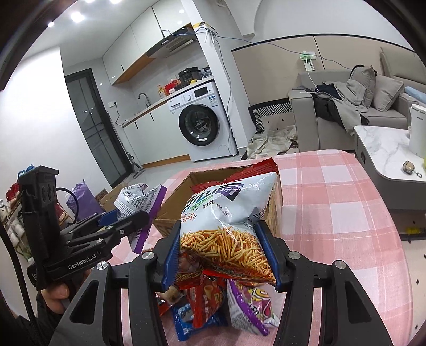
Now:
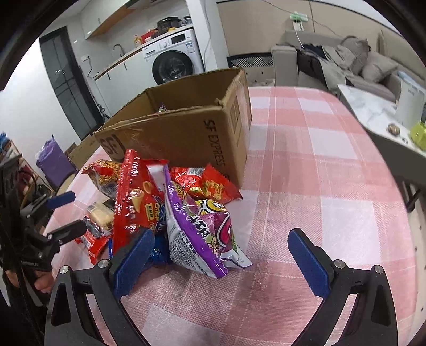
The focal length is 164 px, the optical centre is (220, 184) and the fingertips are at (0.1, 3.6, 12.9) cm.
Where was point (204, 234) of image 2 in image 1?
[256, 313]
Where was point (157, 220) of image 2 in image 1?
[220, 301]
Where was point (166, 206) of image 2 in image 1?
[230, 296]
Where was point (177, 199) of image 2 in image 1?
[237, 290]
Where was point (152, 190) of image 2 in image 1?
[217, 283]
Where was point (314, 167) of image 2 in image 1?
[332, 246]
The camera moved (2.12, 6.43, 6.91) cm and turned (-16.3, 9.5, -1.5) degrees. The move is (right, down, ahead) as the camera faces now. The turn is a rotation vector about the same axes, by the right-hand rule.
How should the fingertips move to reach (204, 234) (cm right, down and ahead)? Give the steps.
Same point in image 1: (256, 313)
Lens distortion: too large to triangulate
Depth ≈ 10.1 cm
Right of the camera = (x - centre x) × depth / focal length = (204 - 220) × 10.1 / 164 = -1.0 cm
Down from the camera = (y - centre y) × depth / focal length = (234 - 184) × 10.1 / 164 = 3.1 cm
From the fingertips = (right, down, depth) - fingertips = (-1.0, 3.1, 10.1) - (0.1, 3.6, 12.9) = (-1.1, -0.5, -2.8) cm
Between the fingers? maybe
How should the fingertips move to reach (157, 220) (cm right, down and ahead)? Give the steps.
Same point in image 1: (220, 301)
Lens distortion: too large to triangulate
Depth ≈ 13.5 cm
Right of the camera ≈ -5.6 cm
Down from the camera ≈ 3.2 cm
From the fingertips = (right, down, depth) - fingertips = (-5.6, 3.2, 13.5) - (0.1, 3.6, 12.9) = (-5.7, -0.4, 0.6) cm
Between the fingers? no
